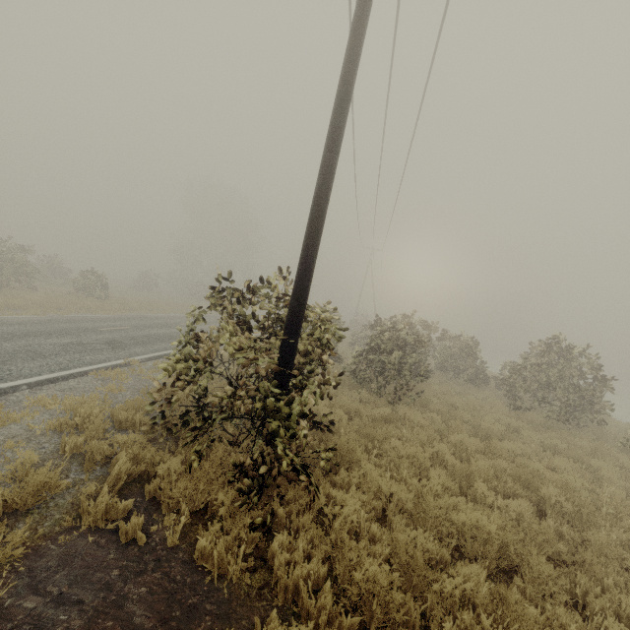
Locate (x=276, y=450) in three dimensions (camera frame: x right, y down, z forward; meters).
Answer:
(-0.55, 1.91, 4.45)

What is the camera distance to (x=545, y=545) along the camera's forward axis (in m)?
4.81

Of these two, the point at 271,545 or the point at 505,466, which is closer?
the point at 271,545

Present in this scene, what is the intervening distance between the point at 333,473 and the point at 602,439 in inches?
463

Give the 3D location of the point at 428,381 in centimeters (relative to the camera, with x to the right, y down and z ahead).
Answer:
(601, 351, 1666)

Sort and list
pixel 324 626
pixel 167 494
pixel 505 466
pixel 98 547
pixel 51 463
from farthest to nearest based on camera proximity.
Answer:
pixel 505 466
pixel 51 463
pixel 167 494
pixel 98 547
pixel 324 626

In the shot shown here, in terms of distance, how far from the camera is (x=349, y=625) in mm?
3270

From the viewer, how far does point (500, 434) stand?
998cm

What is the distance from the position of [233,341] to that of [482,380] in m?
17.2

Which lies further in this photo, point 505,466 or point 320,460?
point 505,466

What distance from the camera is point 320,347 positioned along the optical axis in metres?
6.06

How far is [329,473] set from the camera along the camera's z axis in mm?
5938

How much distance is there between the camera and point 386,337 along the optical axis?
38.1ft

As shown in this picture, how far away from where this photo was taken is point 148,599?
11.0 feet

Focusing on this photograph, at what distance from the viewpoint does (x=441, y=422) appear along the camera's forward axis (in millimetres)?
9961

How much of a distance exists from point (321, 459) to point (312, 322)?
284 cm

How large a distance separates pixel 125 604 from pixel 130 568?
44 centimetres

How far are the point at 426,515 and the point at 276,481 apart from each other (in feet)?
8.12

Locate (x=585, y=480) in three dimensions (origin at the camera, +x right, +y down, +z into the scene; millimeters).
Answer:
(6450, 3960, 7520)

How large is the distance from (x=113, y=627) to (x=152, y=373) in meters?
7.66

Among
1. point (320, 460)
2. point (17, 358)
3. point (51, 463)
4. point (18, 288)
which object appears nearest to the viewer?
point (51, 463)

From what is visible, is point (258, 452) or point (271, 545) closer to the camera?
point (271, 545)

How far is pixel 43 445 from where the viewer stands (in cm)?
526
